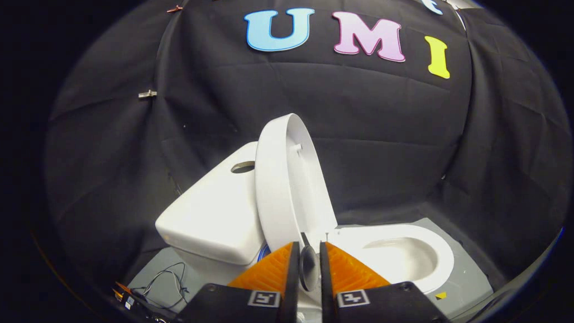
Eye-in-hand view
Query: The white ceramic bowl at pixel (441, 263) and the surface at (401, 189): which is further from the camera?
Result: surface at (401, 189)
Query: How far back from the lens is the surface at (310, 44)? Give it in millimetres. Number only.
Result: 631
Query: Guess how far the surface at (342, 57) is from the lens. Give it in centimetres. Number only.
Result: 64.3
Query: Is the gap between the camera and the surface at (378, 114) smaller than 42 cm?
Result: No
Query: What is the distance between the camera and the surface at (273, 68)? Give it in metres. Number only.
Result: 0.694
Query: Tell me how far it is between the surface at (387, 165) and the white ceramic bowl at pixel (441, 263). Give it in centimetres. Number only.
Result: 67.8
